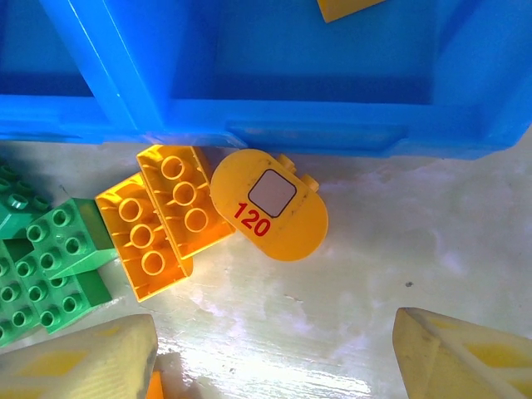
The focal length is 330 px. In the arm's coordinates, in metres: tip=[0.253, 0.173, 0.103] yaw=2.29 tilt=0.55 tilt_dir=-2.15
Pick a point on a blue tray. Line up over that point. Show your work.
Blue tray: at (403, 76)
Spot straight below the gripper: (300, 279)
Gap right in the picture ≈ 0.061 m
Gap up in the picture ≈ 0.112 m
Picture right, in the arm's axes = (cos(yaw), sin(yaw)) = (cos(2.29), sin(2.29)) = (-0.659, 0.752)
Picture up, in the arm's axes = (-sin(yaw), cos(yaw)) = (-0.752, -0.659)
Move = gap right * picture right + gap up * picture up = 0.061 * (-0.659, 0.752) + 0.112 * (-0.752, -0.659) = (-0.124, -0.028) m
Goal = tip + move = (0.253, 0.173) + (-0.124, -0.028) = (0.129, 0.145) m
Distance to move = sqrt((-0.124)^2 + (-0.028)^2) = 0.127 m
Lined up already (within 0.02 m)? 0.127 >= 0.02, so no
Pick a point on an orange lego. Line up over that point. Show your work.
Orange lego: at (152, 266)
Spot straight below the gripper: (300, 279)
Gap right in the picture ≈ -0.079 m
Gap up in the picture ≈ 0.010 m
Picture right, in the arm's axes = (cos(yaw), sin(yaw)) = (cos(2.29), sin(2.29)) = (-0.659, 0.752)
Picture up, in the arm's axes = (-sin(yaw), cos(yaw)) = (-0.752, -0.659)
Move = gap right * picture right + gap up * picture up = -0.079 * (-0.659, 0.752) + 0.010 * (-0.752, -0.659) = (0.045, -0.066) m
Goal = tip + move = (0.253, 0.173) + (0.045, -0.066) = (0.298, 0.107) m
Distance to move = sqrt(0.045^2 + (-0.066)^2) = 0.080 m
Lined up already (within 0.02 m)? 0.080 >= 0.02, so no
